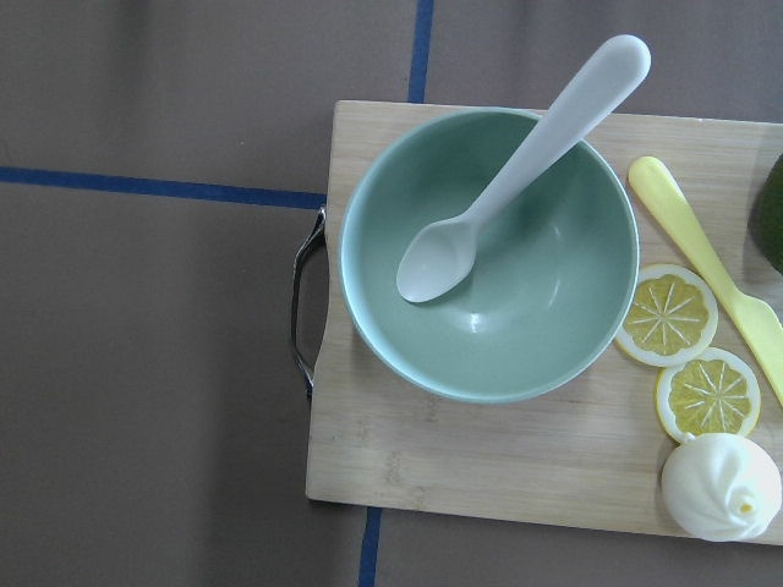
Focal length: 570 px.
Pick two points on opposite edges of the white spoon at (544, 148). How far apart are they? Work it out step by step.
Physical span ≈ 16.0 cm
Opposite edges: (402, 295), (645, 46)
Apparent span = sqrt((645 - 402)^2 + (295 - 46)^2) = 348 px
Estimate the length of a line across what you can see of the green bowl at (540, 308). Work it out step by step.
Physical span ≈ 13.6 cm
Opposite edges: (358, 187), (619, 327)
Apparent span = sqrt((619 - 358)^2 + (327 - 187)^2) = 296 px
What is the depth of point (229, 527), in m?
0.355
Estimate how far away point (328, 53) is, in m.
0.351
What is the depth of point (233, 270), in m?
0.355
